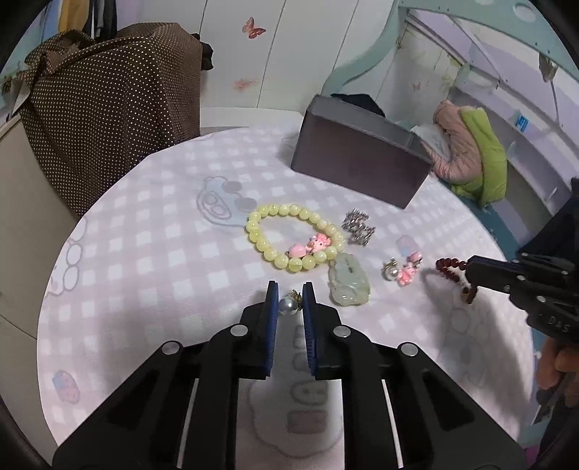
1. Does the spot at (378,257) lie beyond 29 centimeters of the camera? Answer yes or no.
no
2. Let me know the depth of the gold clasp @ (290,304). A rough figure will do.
13 centimeters
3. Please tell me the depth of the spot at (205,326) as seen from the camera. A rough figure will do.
11 centimeters
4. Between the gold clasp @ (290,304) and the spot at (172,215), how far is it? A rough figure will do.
11 centimeters
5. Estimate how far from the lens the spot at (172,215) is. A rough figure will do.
16 centimeters
